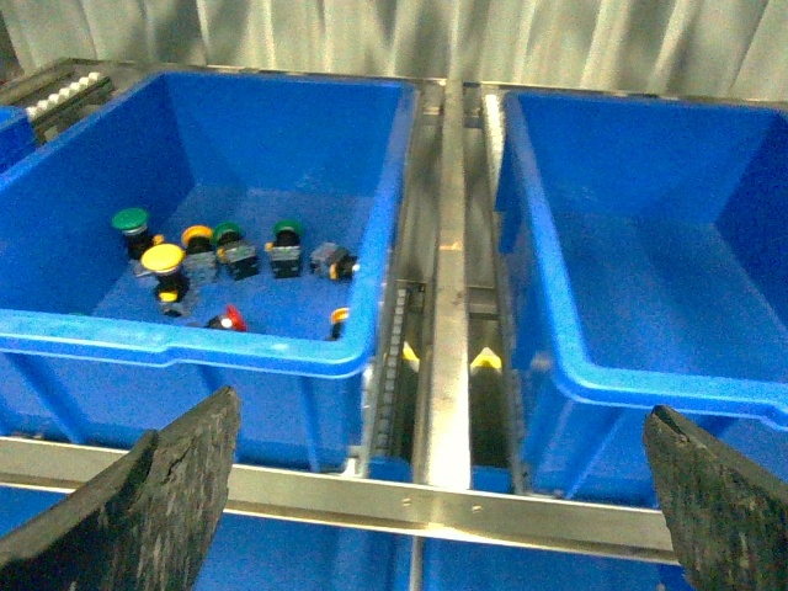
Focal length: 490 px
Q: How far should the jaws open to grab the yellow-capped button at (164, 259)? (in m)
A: 0.046 meters
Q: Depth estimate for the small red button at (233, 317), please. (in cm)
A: 51.2 centimeters
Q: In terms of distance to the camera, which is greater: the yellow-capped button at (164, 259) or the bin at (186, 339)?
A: The yellow-capped button
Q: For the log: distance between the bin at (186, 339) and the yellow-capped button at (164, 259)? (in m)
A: 0.258 meters
